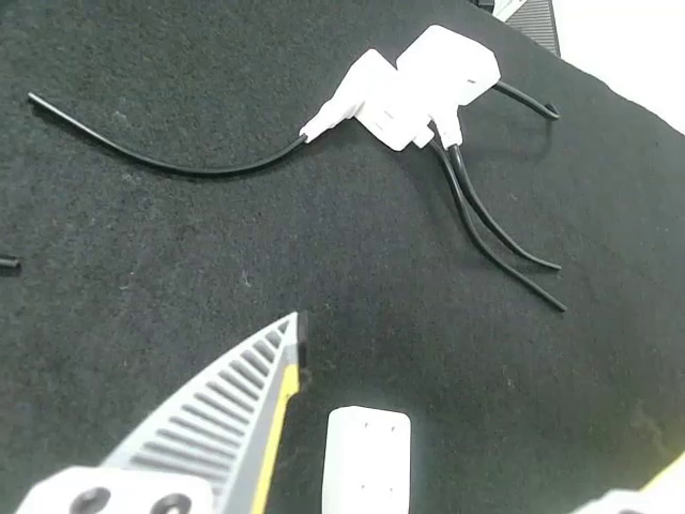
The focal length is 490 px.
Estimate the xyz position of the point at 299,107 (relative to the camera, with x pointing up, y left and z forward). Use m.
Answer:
(0.077, 0.017, 0.258)

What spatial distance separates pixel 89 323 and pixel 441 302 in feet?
0.534

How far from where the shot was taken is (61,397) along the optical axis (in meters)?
0.165

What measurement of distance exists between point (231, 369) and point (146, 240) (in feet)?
0.373

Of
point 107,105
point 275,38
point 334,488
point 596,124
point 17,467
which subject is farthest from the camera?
point 596,124

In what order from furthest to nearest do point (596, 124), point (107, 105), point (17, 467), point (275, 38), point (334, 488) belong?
1. point (596, 124)
2. point (275, 38)
3. point (107, 105)
4. point (334, 488)
5. point (17, 467)

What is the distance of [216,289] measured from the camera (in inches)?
7.94

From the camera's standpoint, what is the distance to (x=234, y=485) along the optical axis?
0.080 meters

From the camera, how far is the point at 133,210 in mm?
199

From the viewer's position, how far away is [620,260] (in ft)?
1.089

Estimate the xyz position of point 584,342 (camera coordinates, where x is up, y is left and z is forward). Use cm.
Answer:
(-5.3, -14.9, 28.7)

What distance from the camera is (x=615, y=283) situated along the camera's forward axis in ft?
1.051

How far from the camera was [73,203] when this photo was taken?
0.190 meters

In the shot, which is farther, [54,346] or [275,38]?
[275,38]

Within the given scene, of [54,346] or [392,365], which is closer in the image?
[54,346]

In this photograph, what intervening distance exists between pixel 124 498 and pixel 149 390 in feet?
0.380

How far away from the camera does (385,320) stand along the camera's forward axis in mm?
232

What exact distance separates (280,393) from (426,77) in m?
0.200

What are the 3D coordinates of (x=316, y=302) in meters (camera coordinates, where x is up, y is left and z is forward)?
(-0.023, 0.007, 0.220)

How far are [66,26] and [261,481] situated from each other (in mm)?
220

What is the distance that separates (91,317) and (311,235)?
0.100 meters

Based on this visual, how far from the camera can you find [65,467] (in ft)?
0.518

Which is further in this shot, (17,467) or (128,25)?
(128,25)
